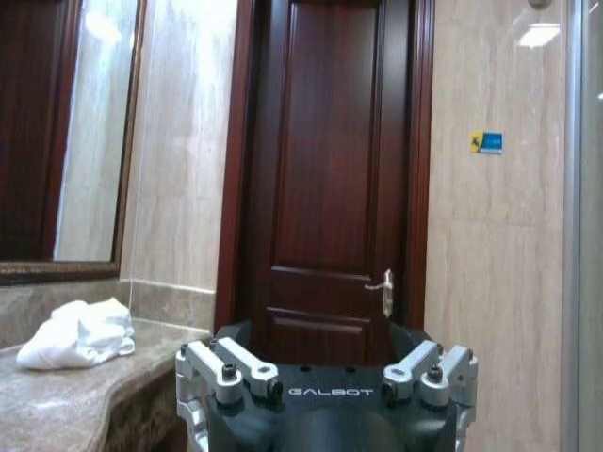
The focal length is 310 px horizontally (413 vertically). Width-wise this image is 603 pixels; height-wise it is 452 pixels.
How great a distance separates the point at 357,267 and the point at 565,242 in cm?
77.4

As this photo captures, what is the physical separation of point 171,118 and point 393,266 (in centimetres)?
105.7

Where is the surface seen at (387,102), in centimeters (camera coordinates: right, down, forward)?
(36.2, -41.5, 134.6)

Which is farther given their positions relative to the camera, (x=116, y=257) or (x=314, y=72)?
(x=314, y=72)

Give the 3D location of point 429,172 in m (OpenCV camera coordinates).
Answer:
(0.485, -0.163, 1.200)

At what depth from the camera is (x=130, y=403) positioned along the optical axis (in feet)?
2.509

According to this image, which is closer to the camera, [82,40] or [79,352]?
[79,352]

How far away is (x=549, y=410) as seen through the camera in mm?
1108

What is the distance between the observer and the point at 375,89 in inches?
53.49

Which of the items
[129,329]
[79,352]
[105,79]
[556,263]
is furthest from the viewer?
[105,79]

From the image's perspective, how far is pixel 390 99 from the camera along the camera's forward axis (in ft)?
4.413

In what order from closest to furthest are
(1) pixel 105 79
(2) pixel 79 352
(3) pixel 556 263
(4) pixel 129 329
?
(2) pixel 79 352 → (4) pixel 129 329 → (3) pixel 556 263 → (1) pixel 105 79

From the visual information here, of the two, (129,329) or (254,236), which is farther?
(254,236)

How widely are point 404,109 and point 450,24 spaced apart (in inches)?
11.68

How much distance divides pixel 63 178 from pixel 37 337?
778mm

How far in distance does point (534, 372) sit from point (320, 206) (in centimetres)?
93.7

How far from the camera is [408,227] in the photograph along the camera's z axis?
1212mm

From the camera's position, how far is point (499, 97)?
3.960 feet

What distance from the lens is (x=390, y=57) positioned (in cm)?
135.8

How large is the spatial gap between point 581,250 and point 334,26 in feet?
3.875

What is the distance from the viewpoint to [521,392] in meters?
1.123

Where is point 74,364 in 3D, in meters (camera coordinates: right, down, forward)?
(-0.552, 0.246, 0.731)

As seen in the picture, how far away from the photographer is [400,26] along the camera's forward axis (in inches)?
53.57
